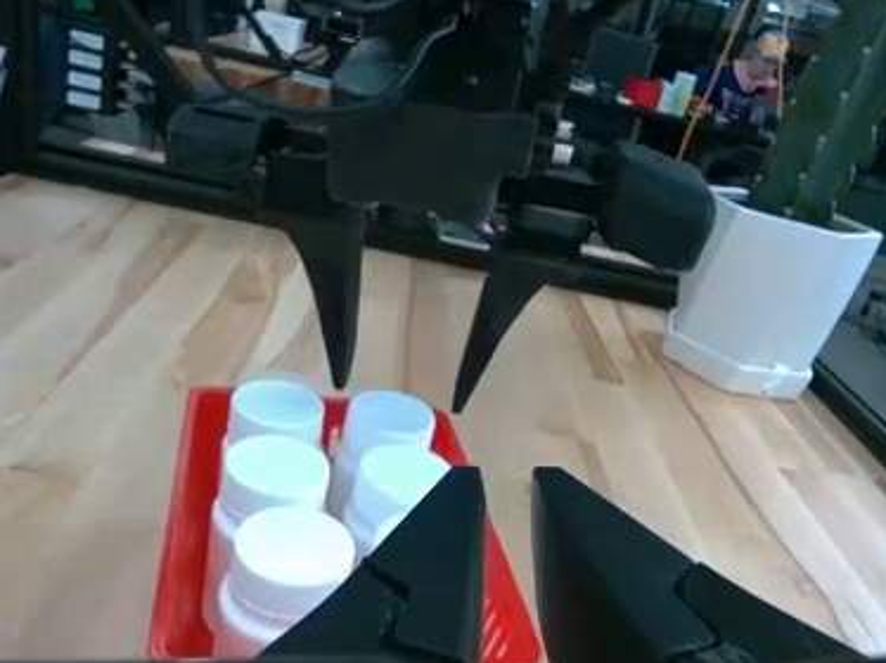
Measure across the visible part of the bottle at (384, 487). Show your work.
Real size: about 3.5 cm
Opposite edges: (347, 527), (422, 447)
Apparent size = sqrt((422 - 347)^2 + (527 - 447)^2) = 110 px
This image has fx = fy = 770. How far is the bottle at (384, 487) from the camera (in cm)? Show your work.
Depth = focal length * real size / apparent size = 770 * 3.5 / 110 = 24.5 cm
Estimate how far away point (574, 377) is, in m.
0.577
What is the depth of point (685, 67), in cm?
353.1
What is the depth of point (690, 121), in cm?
348.9
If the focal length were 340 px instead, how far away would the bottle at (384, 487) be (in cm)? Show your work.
Depth = focal length * real size / apparent size = 340 * 3.5 / 110 = 10.8 cm
